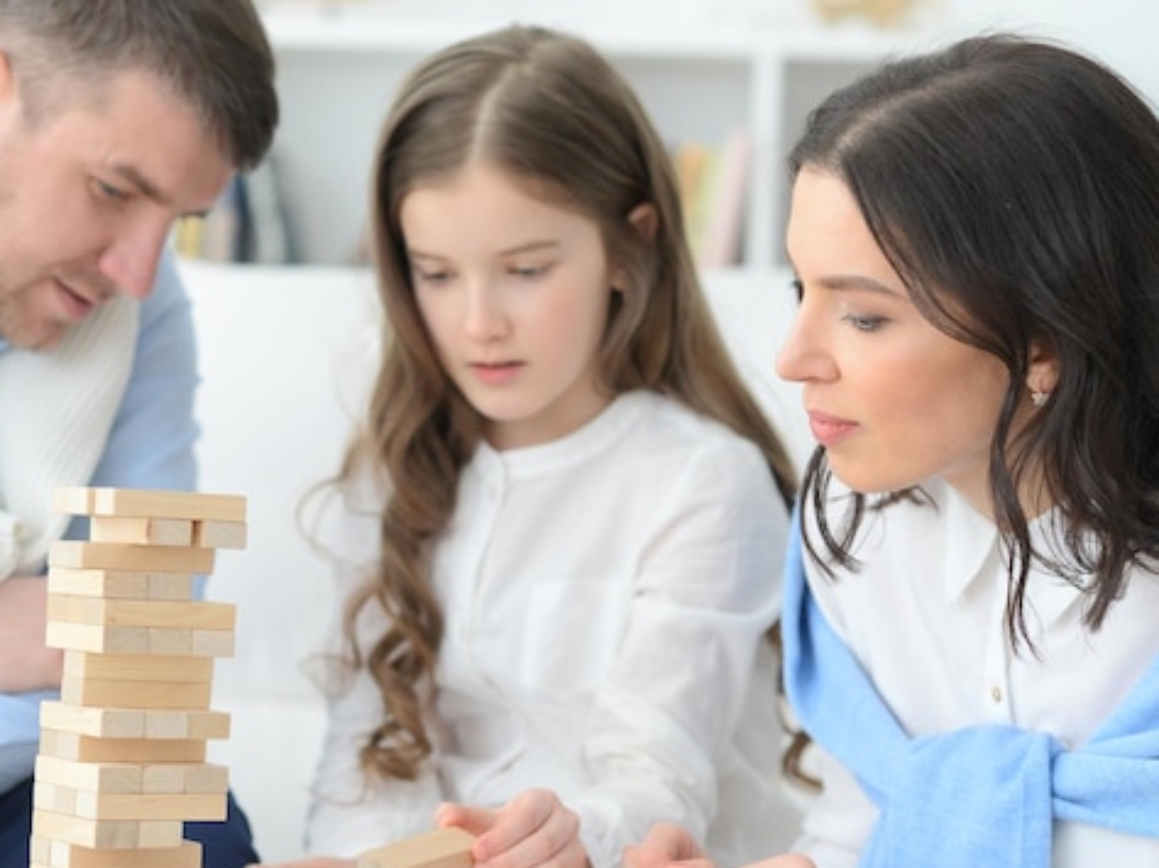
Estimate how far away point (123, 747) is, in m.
2.045
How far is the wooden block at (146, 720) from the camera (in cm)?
203.7
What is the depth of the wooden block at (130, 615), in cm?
204.4
